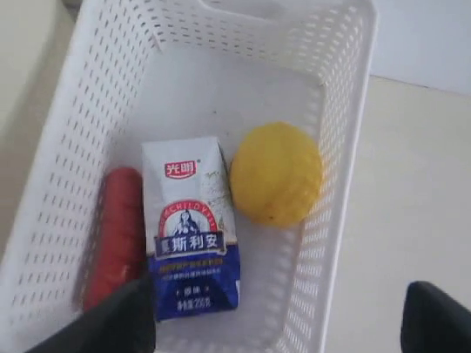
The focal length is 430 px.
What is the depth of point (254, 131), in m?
0.255
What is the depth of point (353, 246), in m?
0.287
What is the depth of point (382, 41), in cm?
26.6
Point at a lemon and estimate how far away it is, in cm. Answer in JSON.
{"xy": [277, 165], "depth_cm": 23.7}
